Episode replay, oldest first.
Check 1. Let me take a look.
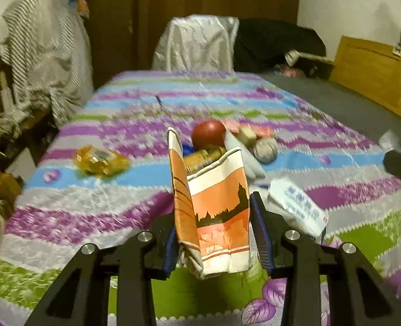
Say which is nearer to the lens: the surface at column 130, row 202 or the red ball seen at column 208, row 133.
The surface at column 130, row 202 is nearer the lens.
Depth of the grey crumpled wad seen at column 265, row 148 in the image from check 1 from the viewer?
About 13.9 in from the camera.
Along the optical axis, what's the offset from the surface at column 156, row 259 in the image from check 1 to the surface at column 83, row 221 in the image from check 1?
The surface at column 83, row 221 in the image from check 1 is 5.7 in farther back.
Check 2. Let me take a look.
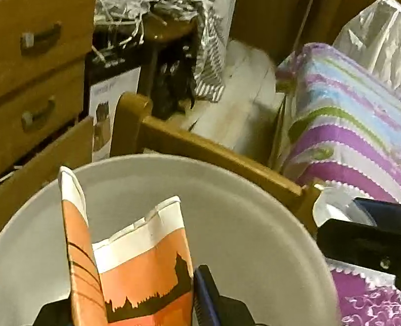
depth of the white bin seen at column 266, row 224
Close to 9.4 in.
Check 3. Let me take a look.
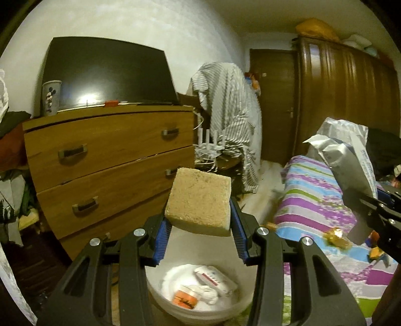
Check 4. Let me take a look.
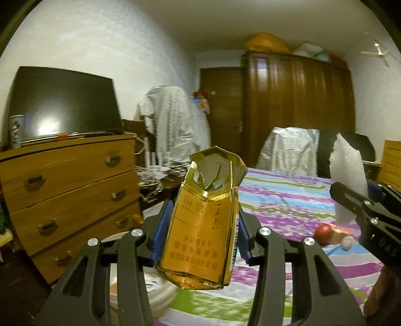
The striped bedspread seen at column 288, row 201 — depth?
26.8 in, roughly.
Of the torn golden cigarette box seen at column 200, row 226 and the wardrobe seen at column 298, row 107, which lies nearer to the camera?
That's the torn golden cigarette box.
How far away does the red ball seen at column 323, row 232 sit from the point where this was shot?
Close to 13.3 in.
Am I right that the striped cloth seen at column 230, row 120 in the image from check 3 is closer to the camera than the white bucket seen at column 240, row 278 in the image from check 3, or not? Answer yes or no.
No
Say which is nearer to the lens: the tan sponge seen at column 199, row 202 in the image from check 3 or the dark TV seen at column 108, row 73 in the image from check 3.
The nearer one is the tan sponge.
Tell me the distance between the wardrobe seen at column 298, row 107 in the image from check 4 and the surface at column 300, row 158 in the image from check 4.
33.3 in
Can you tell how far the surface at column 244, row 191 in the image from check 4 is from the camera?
Approximately 32.0 in.
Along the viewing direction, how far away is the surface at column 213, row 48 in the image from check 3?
Close to 53.2 in.
